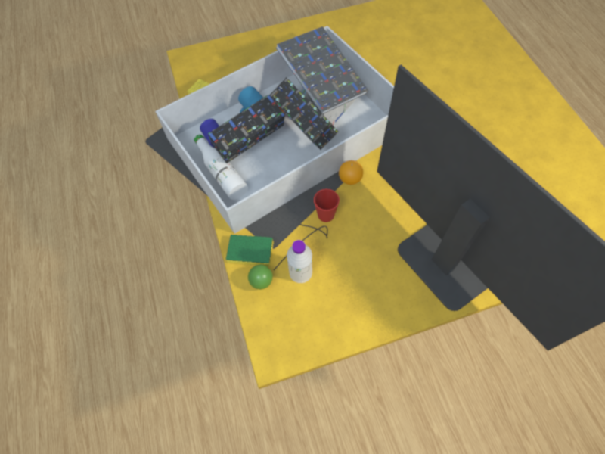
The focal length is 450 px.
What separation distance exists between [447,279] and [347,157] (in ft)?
1.405

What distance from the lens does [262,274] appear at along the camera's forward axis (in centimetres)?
108.8

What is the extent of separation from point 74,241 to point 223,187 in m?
1.221

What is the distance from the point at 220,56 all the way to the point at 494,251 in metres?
1.105

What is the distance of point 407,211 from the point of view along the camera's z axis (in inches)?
48.41

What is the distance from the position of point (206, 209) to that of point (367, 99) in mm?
1040

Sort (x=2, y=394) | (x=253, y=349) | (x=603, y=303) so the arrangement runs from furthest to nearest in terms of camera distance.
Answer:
(x=2, y=394) > (x=253, y=349) > (x=603, y=303)

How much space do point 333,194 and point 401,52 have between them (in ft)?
2.173

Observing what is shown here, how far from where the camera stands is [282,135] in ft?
4.469

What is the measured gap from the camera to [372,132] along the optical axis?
4.097 ft

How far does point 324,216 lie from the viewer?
1.180 meters

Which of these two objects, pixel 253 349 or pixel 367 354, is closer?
pixel 253 349

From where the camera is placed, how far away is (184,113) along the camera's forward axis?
132.9cm

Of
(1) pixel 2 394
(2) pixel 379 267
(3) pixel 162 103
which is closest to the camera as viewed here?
(2) pixel 379 267

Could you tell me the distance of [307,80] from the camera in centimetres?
127.5

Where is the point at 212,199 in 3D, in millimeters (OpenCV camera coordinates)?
(-247, -75, 1230)

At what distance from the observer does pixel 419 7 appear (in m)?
1.631

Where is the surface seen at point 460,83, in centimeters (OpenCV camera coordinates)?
(51.0, -46.2, 144.9)

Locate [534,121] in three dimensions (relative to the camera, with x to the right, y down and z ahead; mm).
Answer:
(704, -321, 1367)

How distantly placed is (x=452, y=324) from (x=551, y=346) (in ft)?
3.044

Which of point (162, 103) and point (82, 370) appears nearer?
point (82, 370)

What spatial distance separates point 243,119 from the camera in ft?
3.966
